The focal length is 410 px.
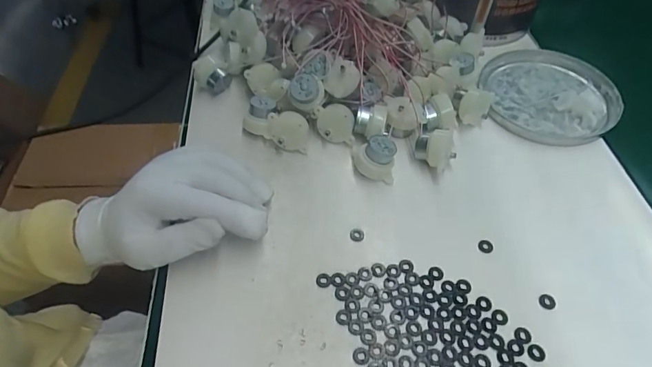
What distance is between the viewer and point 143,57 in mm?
1491

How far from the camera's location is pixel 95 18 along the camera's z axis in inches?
61.82

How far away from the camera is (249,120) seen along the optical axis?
36.2cm

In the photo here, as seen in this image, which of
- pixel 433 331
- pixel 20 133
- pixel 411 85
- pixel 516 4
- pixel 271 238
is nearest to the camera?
pixel 433 331

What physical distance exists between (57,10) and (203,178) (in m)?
1.710

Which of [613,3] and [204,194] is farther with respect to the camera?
[613,3]

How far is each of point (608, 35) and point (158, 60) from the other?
1.347m

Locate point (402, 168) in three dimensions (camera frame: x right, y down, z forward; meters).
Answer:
(0.066, -0.013, 0.351)

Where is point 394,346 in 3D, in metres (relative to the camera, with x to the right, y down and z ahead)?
(0.044, 0.105, 0.264)

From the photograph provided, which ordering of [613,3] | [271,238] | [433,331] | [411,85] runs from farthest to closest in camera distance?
[613,3] → [411,85] → [271,238] → [433,331]

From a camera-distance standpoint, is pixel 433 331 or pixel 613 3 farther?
pixel 613 3

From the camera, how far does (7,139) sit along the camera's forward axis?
45.84 inches

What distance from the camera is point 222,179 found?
29.8 centimetres

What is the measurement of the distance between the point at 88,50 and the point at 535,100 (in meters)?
1.721

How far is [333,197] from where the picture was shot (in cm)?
34.0

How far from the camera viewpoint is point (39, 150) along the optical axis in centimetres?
64.8

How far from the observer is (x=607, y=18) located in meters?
0.598

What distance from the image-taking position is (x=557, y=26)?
0.593 metres

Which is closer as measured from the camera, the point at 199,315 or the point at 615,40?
the point at 199,315

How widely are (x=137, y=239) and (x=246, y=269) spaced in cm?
7.6

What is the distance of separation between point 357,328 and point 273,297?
0.061 meters

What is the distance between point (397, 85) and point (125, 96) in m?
1.557

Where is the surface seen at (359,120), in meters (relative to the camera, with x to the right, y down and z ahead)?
(0.029, -0.055, 0.357)
